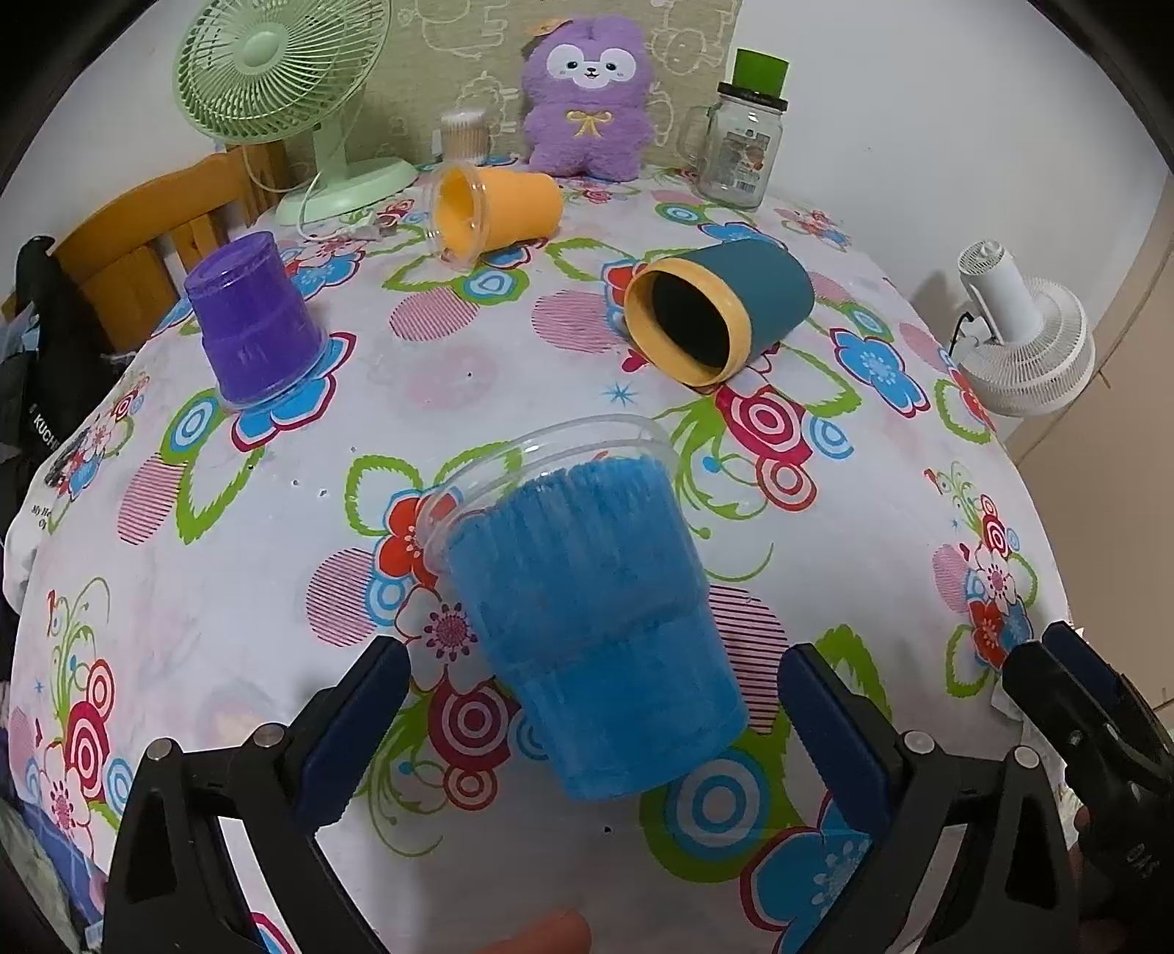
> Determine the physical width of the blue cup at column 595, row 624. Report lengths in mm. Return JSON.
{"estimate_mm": 57}
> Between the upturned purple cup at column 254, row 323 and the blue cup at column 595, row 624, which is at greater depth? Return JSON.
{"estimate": "upturned purple cup"}
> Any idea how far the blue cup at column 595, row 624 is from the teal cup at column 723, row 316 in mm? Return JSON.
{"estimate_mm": 146}
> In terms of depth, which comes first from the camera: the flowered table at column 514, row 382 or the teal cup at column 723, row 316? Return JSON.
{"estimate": "teal cup"}
